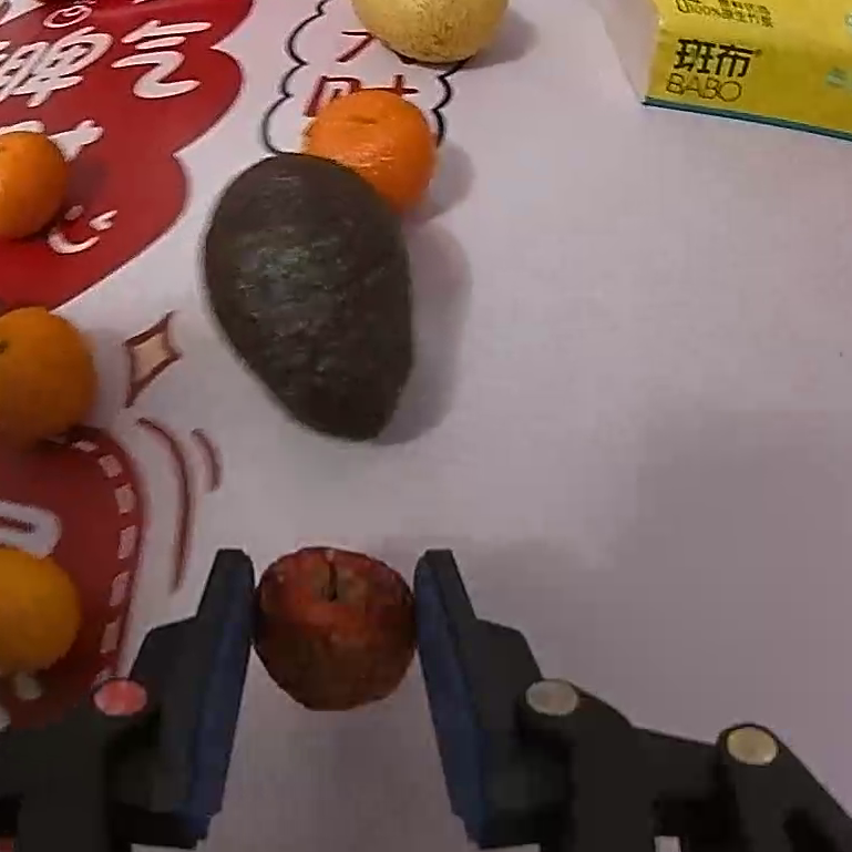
Would turning the camera right swing it away from or toward the tissue box at pixel x=769, y=58?
Toward

In image coordinates where y increases downward, which object has the smaller y value: the avocado or the orange at pixel x=372, y=149?
The orange

If this photo were mirrored left to right, would the part of the tissue box at pixel x=769, y=58 end up on the right half?
No

